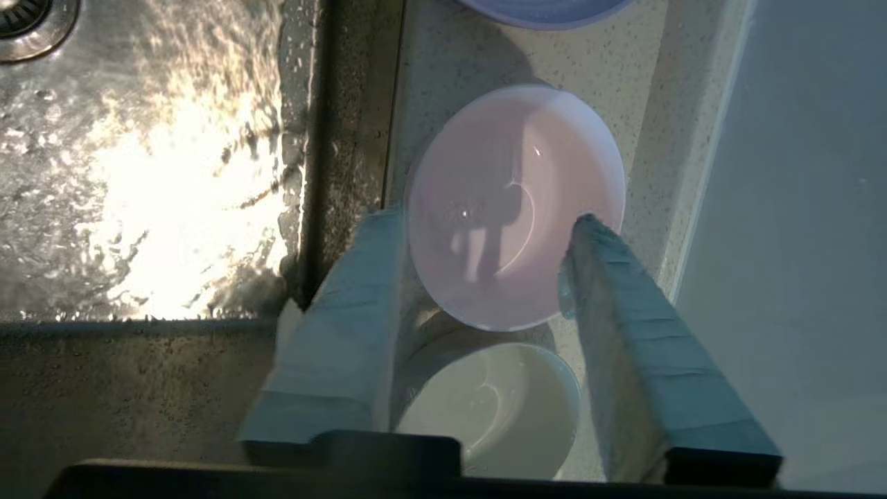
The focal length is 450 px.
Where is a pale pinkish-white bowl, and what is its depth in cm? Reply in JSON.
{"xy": [518, 170], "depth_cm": 26.2}
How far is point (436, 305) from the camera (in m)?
0.267
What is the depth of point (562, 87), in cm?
25.9
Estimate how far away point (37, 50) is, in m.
0.346
